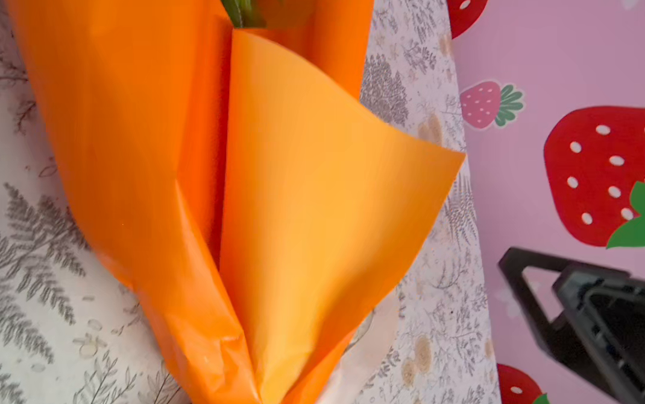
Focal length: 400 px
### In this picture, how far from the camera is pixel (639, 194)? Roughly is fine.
61cm

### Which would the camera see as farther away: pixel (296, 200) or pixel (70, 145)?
pixel (296, 200)

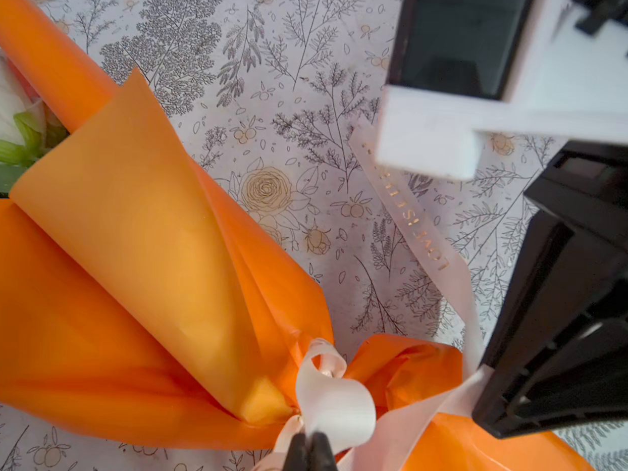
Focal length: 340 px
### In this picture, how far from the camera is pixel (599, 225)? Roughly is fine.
10cm

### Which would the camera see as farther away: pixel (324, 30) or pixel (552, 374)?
pixel (324, 30)

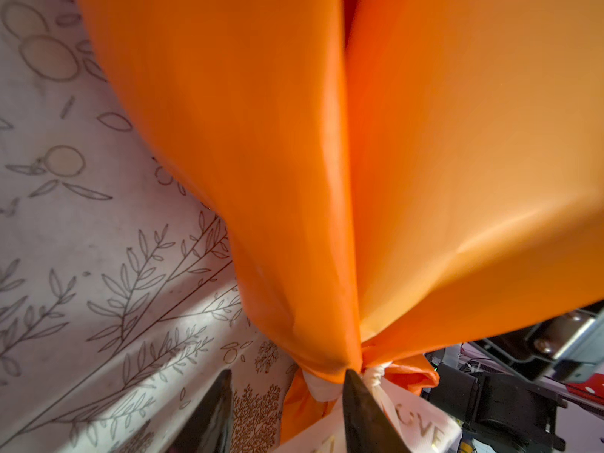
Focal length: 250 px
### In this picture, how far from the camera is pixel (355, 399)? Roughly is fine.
8cm

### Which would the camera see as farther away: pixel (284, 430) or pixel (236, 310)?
pixel (284, 430)

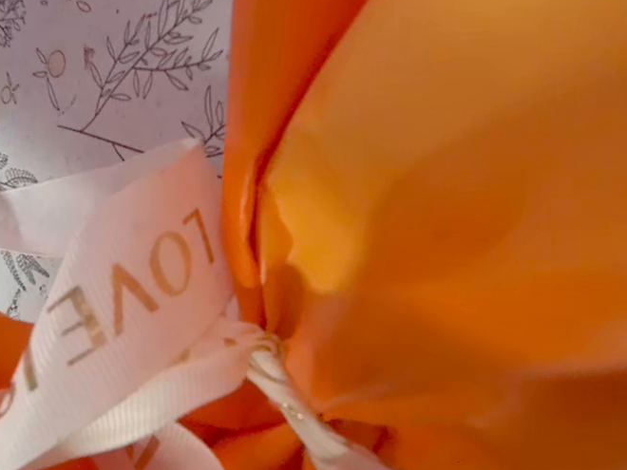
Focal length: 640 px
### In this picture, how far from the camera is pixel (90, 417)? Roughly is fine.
9cm

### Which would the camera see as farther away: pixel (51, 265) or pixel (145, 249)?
pixel (51, 265)

